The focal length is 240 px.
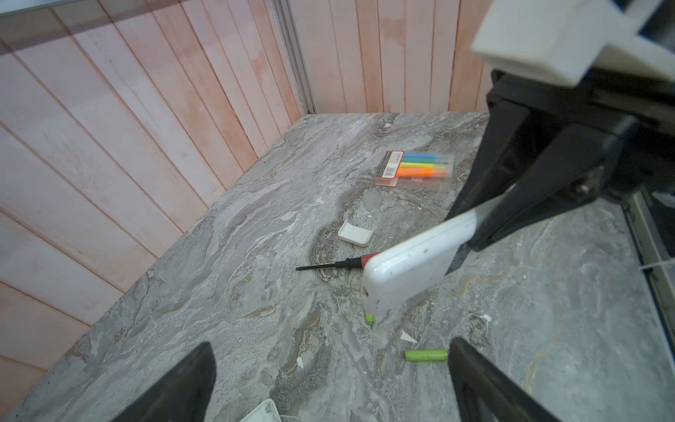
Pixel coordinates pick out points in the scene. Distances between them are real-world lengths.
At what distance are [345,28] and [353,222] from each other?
0.540m

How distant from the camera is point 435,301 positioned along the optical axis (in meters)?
0.297

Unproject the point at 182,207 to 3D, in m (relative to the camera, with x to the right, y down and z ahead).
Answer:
(-0.331, -0.021, 0.530)

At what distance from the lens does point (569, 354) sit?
23.6 centimetres

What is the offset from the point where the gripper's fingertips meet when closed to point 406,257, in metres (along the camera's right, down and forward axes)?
(0.045, -0.029, 0.045)

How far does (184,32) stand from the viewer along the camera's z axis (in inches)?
19.25

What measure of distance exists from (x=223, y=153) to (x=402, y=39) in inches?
20.88

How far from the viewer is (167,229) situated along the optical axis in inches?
20.06

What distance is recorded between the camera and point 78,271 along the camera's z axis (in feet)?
1.308

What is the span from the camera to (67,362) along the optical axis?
36.5cm

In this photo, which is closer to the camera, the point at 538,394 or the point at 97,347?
the point at 538,394

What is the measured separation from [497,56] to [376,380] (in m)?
0.278

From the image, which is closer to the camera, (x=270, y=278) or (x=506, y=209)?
(x=506, y=209)

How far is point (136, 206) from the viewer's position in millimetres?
457

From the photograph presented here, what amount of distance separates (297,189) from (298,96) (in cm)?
43.1

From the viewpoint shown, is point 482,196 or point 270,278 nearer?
point 482,196

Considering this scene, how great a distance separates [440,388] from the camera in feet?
0.786

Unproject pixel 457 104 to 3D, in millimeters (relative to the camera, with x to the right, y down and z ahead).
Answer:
(345, -285, 638)

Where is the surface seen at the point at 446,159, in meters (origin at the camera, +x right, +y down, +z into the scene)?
(0.222, -0.104, 0.451)

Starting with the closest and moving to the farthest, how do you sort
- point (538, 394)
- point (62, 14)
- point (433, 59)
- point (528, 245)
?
point (538, 394) < point (528, 245) < point (62, 14) < point (433, 59)

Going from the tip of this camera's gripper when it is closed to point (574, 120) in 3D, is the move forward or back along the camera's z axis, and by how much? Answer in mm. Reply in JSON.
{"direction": "forward", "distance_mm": 25}

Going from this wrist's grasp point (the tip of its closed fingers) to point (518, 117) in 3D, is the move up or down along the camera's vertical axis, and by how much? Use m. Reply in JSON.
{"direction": "up", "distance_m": 0.106}

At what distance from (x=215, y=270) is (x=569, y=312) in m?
0.493

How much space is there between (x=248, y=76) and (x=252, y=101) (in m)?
0.055

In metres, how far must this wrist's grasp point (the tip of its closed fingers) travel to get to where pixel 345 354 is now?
0.213

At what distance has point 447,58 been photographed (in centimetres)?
58.6

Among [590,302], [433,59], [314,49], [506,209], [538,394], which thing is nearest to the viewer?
[506,209]
